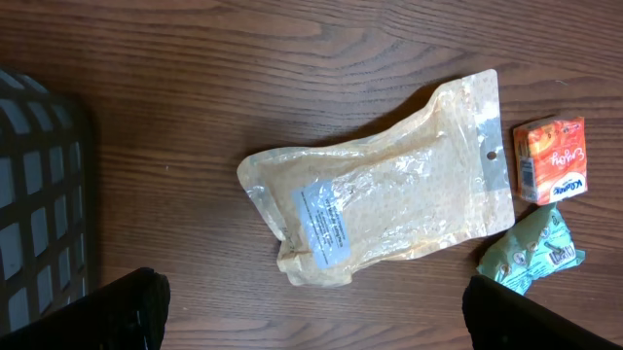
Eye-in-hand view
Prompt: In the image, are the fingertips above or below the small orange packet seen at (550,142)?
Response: below

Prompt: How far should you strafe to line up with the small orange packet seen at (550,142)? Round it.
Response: 21cm to the right

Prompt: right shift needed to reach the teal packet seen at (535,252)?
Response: yes

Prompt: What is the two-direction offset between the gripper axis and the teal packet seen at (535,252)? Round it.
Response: 21cm to the right and 12cm down

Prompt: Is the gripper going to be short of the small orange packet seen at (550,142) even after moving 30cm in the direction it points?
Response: no

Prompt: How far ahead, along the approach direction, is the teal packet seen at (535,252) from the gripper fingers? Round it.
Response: 17cm

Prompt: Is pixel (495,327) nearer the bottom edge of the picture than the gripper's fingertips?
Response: yes

